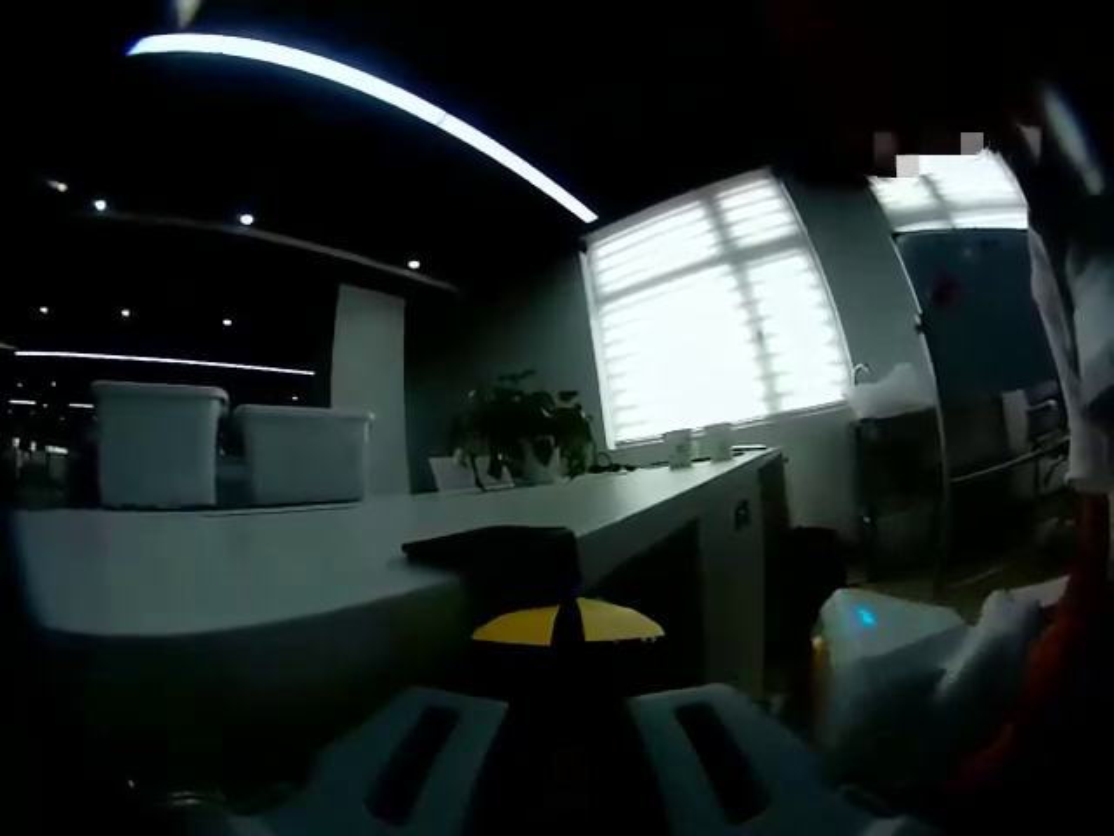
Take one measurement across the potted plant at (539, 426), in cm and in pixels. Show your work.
Actual size ~ 40.0 cm
Edges: (451, 437), (591, 420)
Size in the image = sqrt((591 - 451)**2 + (437 - 420)**2) = 141 px
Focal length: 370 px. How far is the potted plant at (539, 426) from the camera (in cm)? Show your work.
Distance = focal length * actual size / size in the image = 370 * 40.0 / 141 = 105.0 cm
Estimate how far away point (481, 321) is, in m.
3.706
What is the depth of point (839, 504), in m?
1.673
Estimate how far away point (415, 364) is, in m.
4.380
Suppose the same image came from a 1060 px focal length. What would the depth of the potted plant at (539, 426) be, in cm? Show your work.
Distance = focal length * actual size / size in the image = 1060 * 40.0 / 141 = 300.7 cm
